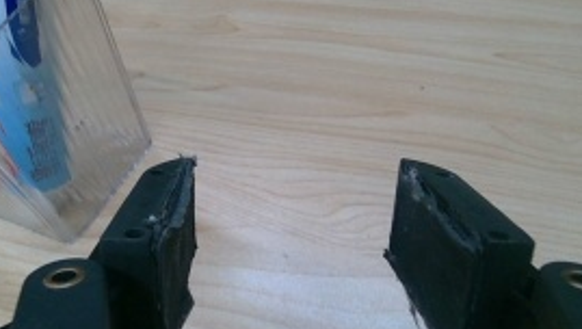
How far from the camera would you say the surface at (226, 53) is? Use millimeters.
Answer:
327 millimeters
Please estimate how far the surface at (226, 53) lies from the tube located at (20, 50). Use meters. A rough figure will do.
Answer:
0.17 meters
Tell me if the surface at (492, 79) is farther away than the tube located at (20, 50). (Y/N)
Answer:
Y
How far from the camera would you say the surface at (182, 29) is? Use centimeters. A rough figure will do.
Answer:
36 centimeters
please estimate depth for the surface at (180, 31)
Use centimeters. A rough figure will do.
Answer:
35 centimeters
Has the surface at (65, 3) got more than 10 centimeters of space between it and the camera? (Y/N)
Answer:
Y
